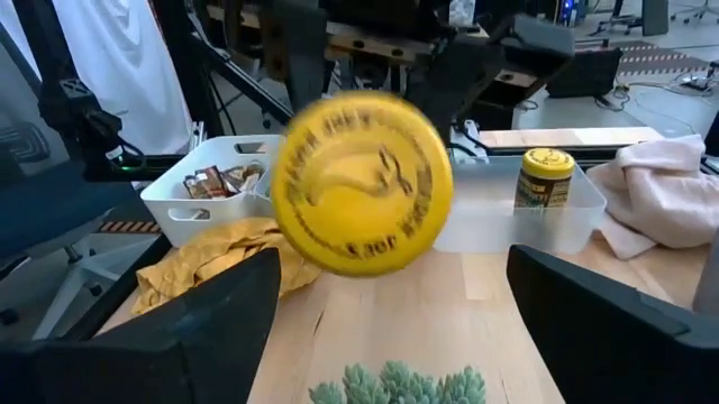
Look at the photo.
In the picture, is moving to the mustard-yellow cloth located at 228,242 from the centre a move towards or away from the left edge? towards
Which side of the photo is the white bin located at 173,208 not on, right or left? right
